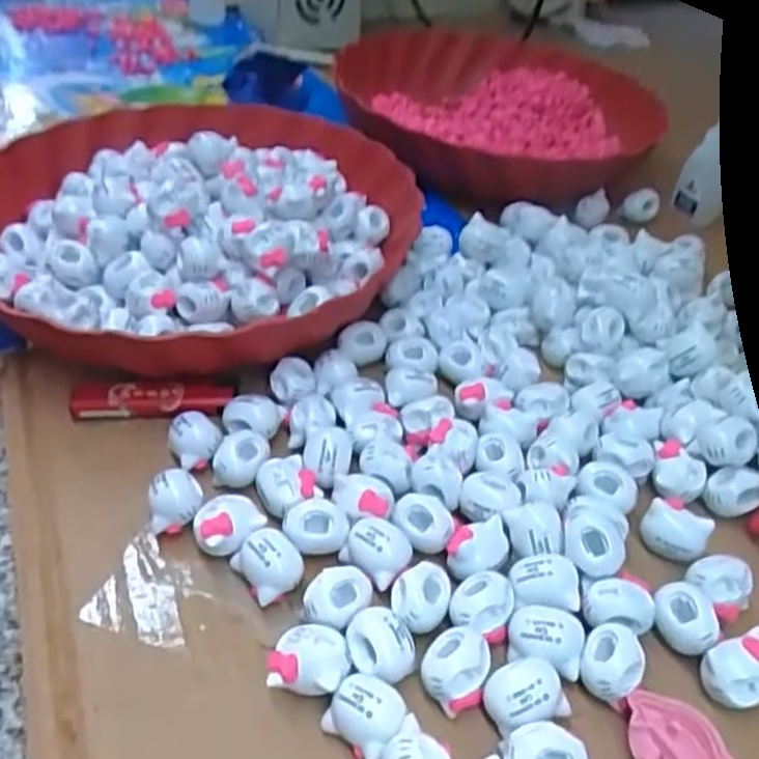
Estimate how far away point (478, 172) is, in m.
0.56
